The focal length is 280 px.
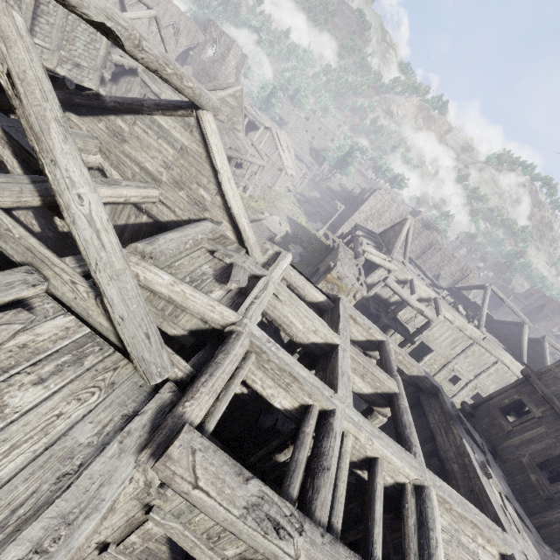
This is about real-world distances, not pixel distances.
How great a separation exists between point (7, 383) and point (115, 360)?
104 centimetres

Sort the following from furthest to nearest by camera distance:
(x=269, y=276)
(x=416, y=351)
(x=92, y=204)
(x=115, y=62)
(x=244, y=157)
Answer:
(x=416, y=351) > (x=244, y=157) > (x=115, y=62) > (x=269, y=276) > (x=92, y=204)

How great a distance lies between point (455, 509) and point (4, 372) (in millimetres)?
7265

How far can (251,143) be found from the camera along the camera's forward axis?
2916 centimetres

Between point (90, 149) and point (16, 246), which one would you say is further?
point (90, 149)

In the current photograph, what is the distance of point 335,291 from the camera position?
14.5 metres

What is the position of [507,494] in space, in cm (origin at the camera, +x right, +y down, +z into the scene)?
(562, 532, 693)

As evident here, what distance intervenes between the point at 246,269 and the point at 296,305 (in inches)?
58.8

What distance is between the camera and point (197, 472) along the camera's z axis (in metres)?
2.96

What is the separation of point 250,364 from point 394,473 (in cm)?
341

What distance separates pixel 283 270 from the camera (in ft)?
25.5

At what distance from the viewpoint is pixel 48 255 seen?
4090mm

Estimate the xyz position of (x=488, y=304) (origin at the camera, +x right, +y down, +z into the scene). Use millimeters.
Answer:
(37429, 4473, 50219)

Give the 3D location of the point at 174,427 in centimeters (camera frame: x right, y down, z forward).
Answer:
(-124, 174, 330)

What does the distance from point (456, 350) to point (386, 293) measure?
726 centimetres

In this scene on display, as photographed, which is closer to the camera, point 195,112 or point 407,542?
point 407,542

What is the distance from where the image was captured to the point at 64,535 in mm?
2311

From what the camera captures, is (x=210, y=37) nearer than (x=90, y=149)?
No

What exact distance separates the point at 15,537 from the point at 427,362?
83.8 feet

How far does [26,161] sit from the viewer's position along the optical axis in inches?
225

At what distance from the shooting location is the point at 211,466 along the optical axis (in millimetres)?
3027

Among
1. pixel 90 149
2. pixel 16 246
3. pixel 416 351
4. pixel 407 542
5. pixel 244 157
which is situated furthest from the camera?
pixel 416 351

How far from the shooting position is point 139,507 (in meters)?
3.30
